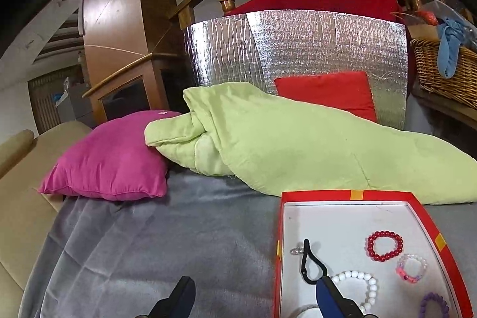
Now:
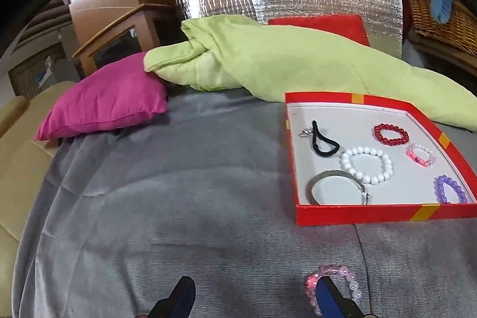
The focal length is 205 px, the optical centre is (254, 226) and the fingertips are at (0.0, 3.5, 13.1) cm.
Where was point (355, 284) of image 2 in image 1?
out of view
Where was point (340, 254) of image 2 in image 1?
out of view
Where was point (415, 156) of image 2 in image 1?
[404, 273]
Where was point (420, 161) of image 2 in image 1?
[408, 278]
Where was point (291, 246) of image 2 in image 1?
out of view
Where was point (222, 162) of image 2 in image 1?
[213, 278]
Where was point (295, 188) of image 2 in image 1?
out of view
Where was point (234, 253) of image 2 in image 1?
out of view
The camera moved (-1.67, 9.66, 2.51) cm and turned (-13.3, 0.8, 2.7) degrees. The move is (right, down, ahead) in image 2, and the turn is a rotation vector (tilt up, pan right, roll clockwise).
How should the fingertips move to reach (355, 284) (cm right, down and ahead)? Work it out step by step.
Same point in image 1: out of view, so can't triangulate
Depth by eye ≈ 14.5 cm
Right of the camera ≈ 8.1 cm
Down from the camera ≈ 4.7 cm
Offset = (right, down, depth) - fingertips = (8.1, 4.7, 14.5) - (0.0, 3.5, 13.1) = (8.1, 1.2, 1.4) cm
Is that point where the fingertips would close? no
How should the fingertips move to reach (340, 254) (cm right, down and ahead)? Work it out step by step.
Same point in image 1: out of view, so can't triangulate
Depth by eye ≈ 16.3 cm
Right of the camera ≈ 7.4 cm
Down from the camera ≈ 2.4 cm
Offset = (right, down, depth) - fingertips = (7.4, 2.4, 16.3) - (0.0, 3.5, 13.1) = (7.4, -1.1, 3.2) cm
Is that point where the fingertips would close? no
